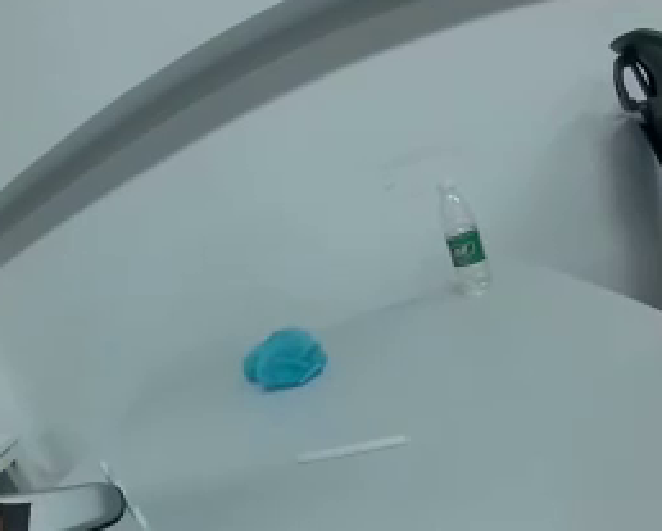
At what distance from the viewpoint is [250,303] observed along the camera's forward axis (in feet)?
3.535

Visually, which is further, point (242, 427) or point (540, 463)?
point (242, 427)

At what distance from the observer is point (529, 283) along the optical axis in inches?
30.32

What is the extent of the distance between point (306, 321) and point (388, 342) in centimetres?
40.6

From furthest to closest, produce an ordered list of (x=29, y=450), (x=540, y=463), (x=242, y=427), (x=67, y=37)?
(x=29, y=450)
(x=67, y=37)
(x=242, y=427)
(x=540, y=463)

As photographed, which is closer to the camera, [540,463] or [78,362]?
[540,463]

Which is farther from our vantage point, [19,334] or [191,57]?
[19,334]

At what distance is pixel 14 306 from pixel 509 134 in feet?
5.298

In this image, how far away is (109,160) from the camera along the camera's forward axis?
102.5 cm

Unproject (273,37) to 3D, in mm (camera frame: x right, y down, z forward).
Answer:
(-118, -596, 991)

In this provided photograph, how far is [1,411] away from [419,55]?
5.929 ft

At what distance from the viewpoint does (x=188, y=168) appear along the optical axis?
1.037 m

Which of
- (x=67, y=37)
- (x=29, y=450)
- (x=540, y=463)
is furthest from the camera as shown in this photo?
(x=29, y=450)

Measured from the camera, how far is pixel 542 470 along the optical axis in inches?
11.85

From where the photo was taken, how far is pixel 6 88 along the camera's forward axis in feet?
2.834

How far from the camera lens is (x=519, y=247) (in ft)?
3.556

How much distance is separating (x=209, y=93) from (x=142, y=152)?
0.246m

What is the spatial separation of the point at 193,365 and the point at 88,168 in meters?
0.688

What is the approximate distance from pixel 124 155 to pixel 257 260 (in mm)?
496

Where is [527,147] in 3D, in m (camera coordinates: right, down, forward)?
(0.520, -0.320, 1.061)

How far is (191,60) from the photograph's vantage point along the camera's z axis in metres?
0.907

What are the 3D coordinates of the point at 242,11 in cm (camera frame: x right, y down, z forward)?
(-16.8, -60.3, 86.8)

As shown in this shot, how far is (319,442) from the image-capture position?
452mm
